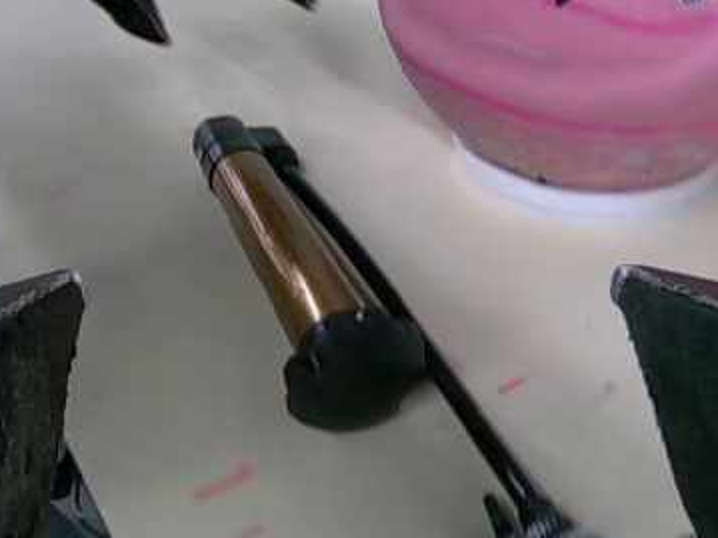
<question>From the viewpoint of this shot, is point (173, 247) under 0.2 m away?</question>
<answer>no</answer>
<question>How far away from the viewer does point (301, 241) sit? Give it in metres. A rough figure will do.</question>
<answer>0.27 m</answer>
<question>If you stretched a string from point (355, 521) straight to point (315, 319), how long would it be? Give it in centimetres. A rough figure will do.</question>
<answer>6 cm</answer>
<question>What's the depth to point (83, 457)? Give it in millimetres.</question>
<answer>238 mm</answer>
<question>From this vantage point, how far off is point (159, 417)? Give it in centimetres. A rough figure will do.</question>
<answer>25 cm</answer>
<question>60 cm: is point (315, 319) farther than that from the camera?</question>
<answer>no</answer>
